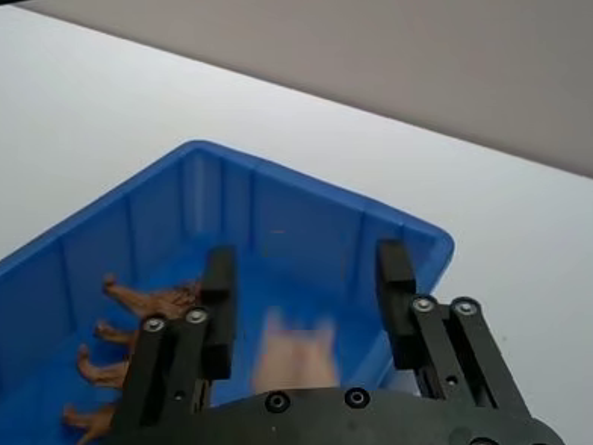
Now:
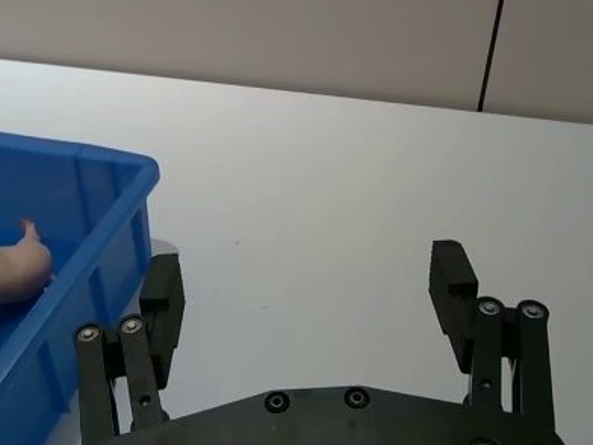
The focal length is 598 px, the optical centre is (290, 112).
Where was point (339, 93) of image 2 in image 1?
out of view
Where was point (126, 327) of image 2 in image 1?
on the gripper
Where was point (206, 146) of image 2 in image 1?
[463, 214]
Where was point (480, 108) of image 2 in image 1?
out of view
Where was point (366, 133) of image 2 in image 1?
out of view
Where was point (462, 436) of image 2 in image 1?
on the gripper
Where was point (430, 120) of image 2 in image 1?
out of view
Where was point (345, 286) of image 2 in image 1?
out of view
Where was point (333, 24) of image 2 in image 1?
out of view
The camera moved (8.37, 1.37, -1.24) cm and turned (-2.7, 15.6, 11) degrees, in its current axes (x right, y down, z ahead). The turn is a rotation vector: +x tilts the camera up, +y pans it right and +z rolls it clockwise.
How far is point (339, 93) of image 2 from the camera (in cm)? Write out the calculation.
In image 1: out of view, so can't triangulate
Estimated depth ≈ 56.9 cm
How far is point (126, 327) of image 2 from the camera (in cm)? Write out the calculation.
In image 1: it moves with the camera, so can't triangulate
Estimated depth ≈ 14.8 cm
